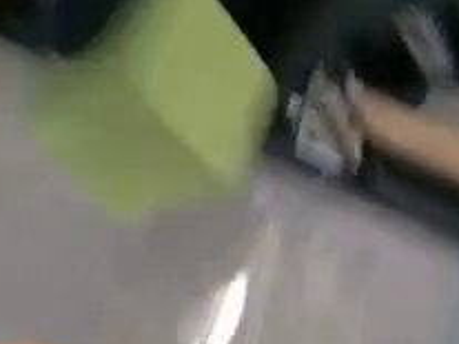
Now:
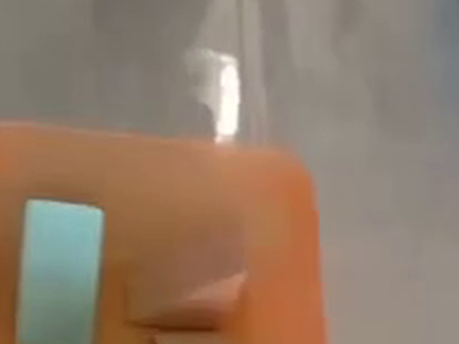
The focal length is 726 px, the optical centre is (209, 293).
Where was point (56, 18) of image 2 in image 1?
[109, 238]
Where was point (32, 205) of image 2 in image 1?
out of view
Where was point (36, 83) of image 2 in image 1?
[71, 295]
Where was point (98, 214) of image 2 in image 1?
out of view
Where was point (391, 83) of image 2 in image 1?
out of view
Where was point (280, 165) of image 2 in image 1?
out of view
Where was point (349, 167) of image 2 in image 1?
out of view
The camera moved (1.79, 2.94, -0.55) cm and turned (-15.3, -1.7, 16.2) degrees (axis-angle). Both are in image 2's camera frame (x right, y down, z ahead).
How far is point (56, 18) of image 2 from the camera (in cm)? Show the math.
In image 1: (109, 238)
Lens distortion: small
Without the rotation = (109, 238) rotated by (15.3, 1.7, -16.2) degrees = (86, 67)
Parallax in y = 67 − 18 = 49 px
Pixels from centre = 67 − 293 = -226 px
Depth = (focal length × move down − pixels from centre × move ahead) / parallax = (726 × 2.94 − (-226) × (-0.55)) / 49 = (2134.44 − 124.3) / 49 = 2010.14 / 49 = 41.0 cm
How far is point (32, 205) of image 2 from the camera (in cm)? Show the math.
In image 1: out of view, so can't triangulate
Estimated depth ≈ 26.8 cm
